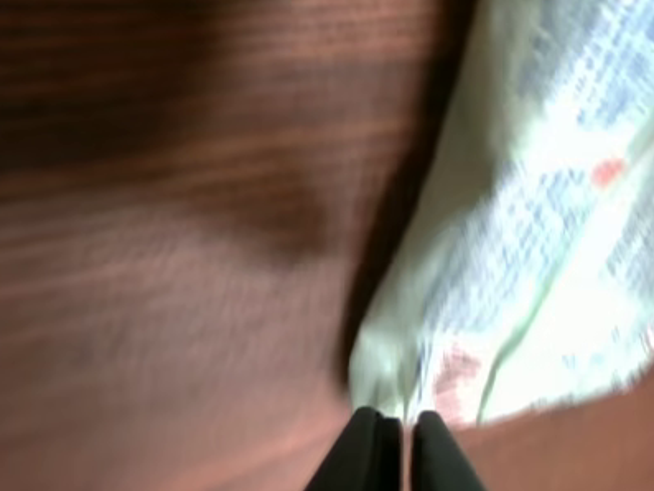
What's the distance to the surface at [73, 137] from the camera position? Answer in a sentence.
It's 3.3 inches away.
From the camera, how far is the surface at [88, 435]? Tell me briefly.
Close to 4.7 inches.
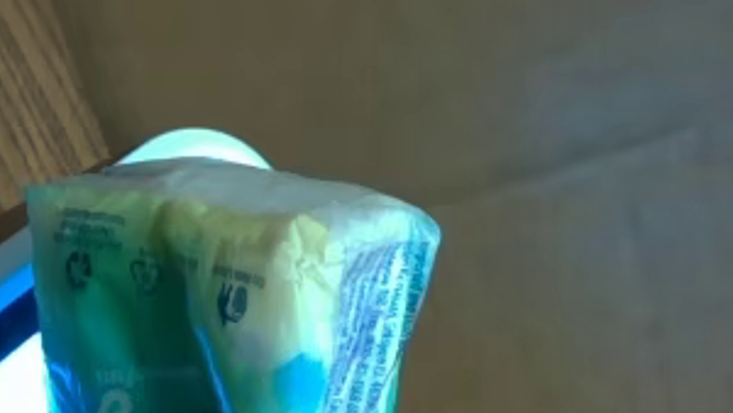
What's the distance to the surface at [658, 238] from the camera position? Answer in a sentence.
It's 7.9 inches away.
From the camera, how far is the surface at [213, 23]? Tell me briefly.
Close to 9.4 inches.
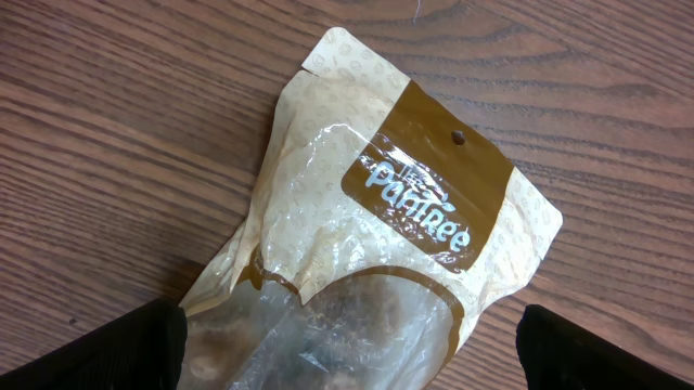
What's the distance to the surface at [241, 221] from the camera position? Answer in a sentence.
It's 6.8 inches away.
From the camera, how far is the surface at [227, 56]? Tell me briefly.
Close to 6.7 inches.
